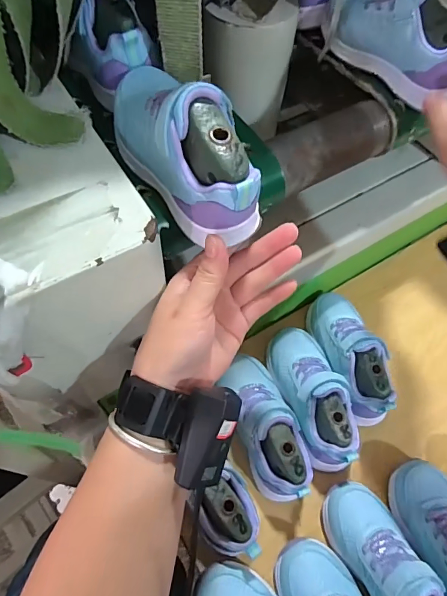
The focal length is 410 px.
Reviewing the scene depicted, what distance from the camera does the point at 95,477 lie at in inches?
11.69

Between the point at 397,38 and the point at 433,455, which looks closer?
the point at 397,38

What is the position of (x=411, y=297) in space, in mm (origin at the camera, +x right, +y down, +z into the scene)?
(276, -1, 608)

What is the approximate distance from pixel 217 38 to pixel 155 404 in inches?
13.86

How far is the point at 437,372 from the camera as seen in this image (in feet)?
1.800

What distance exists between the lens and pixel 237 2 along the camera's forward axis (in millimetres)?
398

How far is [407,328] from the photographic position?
57.3cm

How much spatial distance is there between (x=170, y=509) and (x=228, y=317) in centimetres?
14.8

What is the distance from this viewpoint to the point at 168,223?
0.341 meters

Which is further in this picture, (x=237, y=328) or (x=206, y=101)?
(x=237, y=328)

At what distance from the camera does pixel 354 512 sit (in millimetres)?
426

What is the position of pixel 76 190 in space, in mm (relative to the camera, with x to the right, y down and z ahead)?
(-98, -72, 277)

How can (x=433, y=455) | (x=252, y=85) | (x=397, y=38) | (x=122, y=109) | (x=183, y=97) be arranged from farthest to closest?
(x=433, y=455), (x=252, y=85), (x=397, y=38), (x=122, y=109), (x=183, y=97)

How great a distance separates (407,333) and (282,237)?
0.338 meters

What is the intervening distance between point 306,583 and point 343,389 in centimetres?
18.8

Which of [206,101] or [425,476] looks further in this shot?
[425,476]

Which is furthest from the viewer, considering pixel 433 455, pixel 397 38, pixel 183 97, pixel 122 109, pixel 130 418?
pixel 433 455

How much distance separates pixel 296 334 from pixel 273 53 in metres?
0.314

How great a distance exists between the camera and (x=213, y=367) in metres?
0.323

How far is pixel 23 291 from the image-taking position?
23.8 centimetres

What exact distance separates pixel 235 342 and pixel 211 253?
0.282 ft

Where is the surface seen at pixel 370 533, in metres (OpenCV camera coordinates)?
(0.146, 0.234, 0.410)

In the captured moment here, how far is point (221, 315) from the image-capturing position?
1.096 feet
